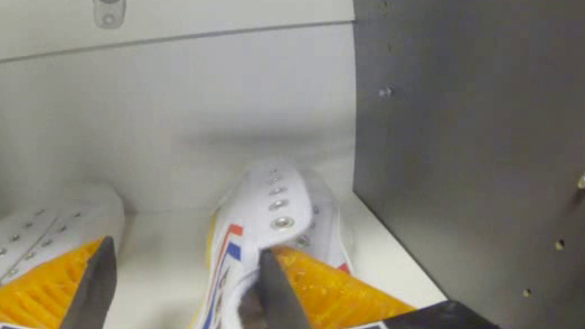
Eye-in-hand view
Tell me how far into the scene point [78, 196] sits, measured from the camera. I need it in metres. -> 0.251 metres
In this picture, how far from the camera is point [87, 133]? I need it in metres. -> 0.252 metres
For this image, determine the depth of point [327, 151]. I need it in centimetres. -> 30.4 centimetres
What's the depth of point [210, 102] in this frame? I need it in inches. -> 10.4 inches
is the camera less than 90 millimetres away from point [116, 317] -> no
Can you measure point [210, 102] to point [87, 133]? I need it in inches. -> 4.0 inches
